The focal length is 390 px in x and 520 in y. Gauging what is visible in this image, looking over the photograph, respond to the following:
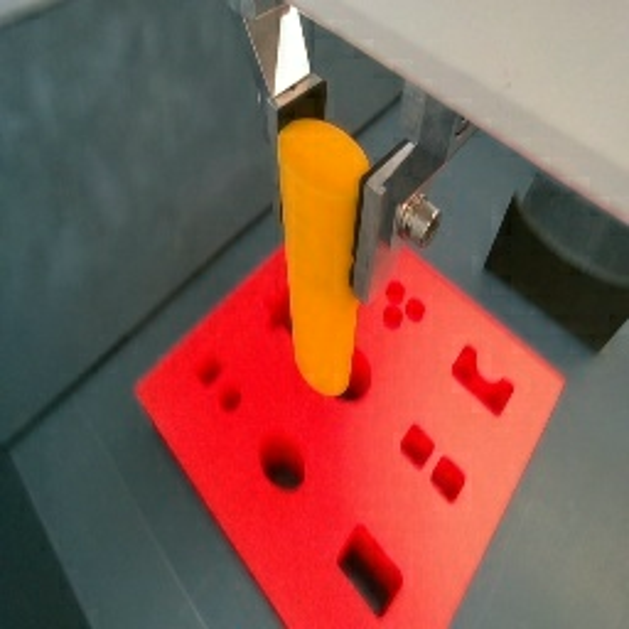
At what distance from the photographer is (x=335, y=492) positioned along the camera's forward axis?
9.90 inches

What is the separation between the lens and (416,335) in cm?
30.7

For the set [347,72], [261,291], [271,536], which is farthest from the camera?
[347,72]

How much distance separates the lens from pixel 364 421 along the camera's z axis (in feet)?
0.898

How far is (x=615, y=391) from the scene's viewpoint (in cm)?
34.1

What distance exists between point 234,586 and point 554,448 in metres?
0.268

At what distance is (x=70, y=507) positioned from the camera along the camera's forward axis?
294 mm

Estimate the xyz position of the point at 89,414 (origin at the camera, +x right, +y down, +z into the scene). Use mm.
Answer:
(-187, 62, 328)

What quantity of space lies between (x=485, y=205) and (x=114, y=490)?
440mm

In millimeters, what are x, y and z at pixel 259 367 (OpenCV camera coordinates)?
(-36, 29, 293)

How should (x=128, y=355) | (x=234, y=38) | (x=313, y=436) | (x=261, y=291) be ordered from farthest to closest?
(x=234, y=38) → (x=128, y=355) → (x=261, y=291) → (x=313, y=436)

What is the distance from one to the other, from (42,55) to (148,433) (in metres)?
0.251

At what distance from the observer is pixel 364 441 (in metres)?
0.267

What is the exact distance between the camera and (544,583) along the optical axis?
0.272 meters

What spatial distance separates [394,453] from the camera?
0.263 metres

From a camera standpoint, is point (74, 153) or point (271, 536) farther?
point (74, 153)

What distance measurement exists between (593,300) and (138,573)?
0.408m

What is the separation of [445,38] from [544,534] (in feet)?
1.027

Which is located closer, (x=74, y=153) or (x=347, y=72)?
(x=74, y=153)

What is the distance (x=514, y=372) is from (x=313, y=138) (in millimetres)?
239

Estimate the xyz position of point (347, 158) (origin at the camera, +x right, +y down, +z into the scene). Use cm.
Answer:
(1.3, -3.9, 12.5)

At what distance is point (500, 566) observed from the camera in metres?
0.277

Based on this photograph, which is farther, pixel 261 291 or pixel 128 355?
pixel 128 355
